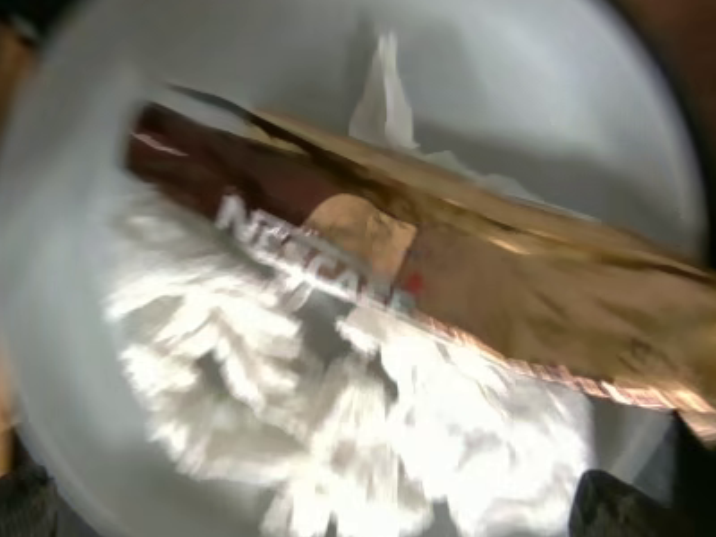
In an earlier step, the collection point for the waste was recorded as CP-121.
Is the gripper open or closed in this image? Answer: It appears open.
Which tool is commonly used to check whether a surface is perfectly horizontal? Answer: A spirit level
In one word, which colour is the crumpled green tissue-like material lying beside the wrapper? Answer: White
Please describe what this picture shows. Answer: A blurry view shows a shiny brown and gold Nescafé wrapper and crumpled white tissue-like material in a round, pale container, with dark gripper tips at the lower edges.
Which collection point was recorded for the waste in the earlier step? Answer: The recorded collection point was CP-121.
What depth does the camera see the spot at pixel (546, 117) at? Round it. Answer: 17 centimeters.
